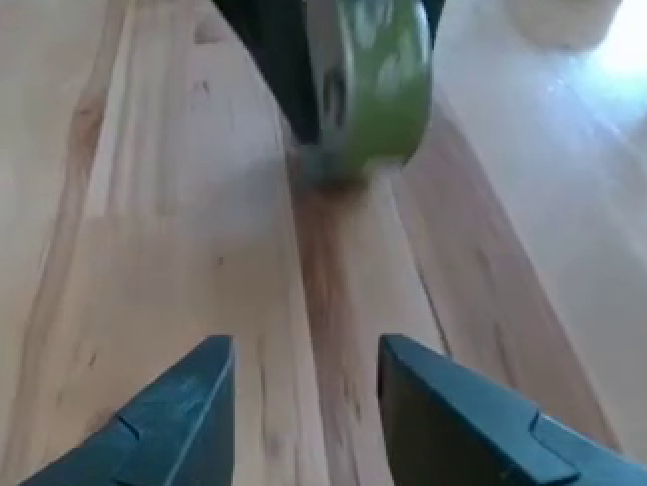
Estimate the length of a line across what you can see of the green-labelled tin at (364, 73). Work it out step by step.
Real size ≈ 4.3 cm
Opposite edges: (311, 73), (431, 73)
Size in pixels = 431 − 311 = 120 px
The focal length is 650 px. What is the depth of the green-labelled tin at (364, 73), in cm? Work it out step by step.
Depth = focal length × real size ÷ size in pixels = 650 × 4.3 ÷ 120 = 23.3 cm
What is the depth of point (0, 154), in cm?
30.0
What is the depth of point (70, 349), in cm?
21.9
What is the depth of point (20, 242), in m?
0.257
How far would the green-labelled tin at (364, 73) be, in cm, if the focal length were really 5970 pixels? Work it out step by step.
Depth = focal length × real size ÷ size in pixels = 5970 × 4.3 ÷ 120 = 213.9 cm
